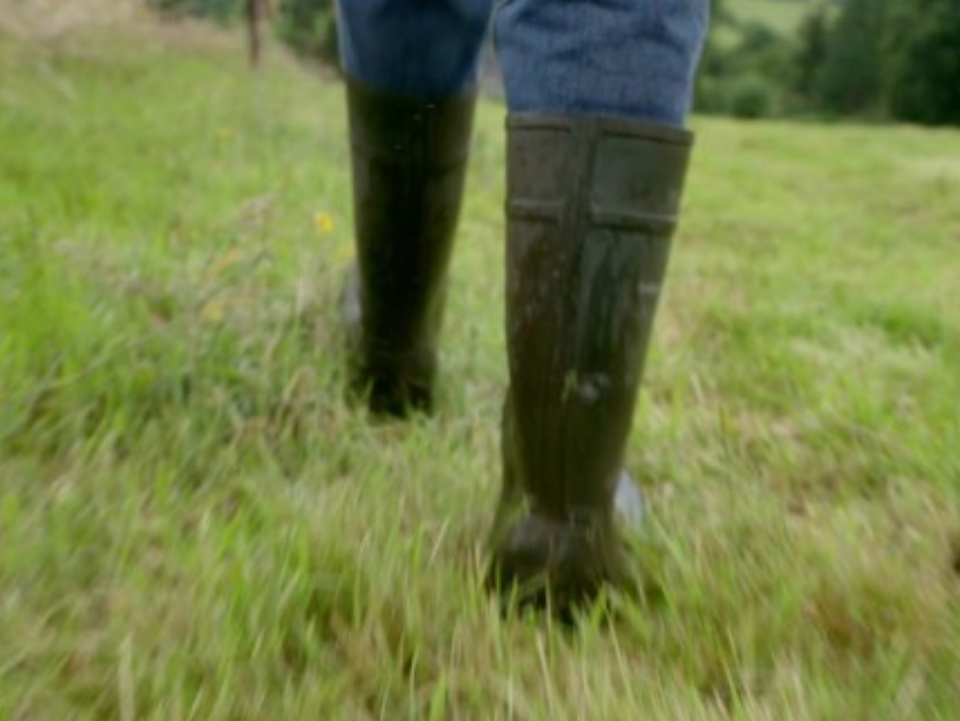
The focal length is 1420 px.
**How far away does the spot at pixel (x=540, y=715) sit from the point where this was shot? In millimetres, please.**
about 985 millimetres

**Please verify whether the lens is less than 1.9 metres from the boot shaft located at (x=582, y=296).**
yes

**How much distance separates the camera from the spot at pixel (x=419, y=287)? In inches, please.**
about 41.7 inches

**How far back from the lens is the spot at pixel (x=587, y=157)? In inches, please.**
about 39.4 inches

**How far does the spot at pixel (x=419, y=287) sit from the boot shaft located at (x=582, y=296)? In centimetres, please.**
about 13.0 centimetres

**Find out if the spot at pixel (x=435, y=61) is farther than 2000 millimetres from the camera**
no

